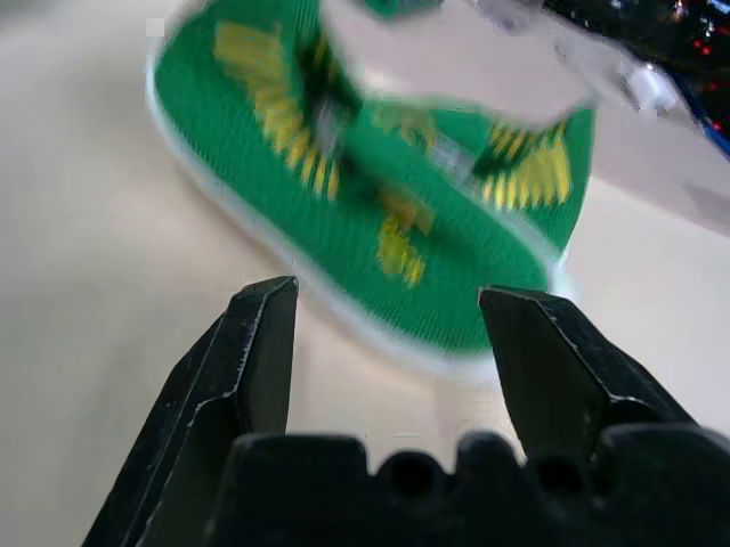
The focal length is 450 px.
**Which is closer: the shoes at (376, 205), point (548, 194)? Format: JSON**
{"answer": "shoes at (376, 205)"}

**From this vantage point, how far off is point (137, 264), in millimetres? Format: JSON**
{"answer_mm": 145}

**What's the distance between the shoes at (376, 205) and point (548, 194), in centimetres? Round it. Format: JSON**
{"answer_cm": 8}

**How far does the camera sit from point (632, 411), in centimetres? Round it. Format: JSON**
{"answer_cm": 6}

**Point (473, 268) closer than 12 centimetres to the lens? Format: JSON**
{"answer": false}

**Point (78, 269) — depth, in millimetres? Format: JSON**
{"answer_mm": 137}

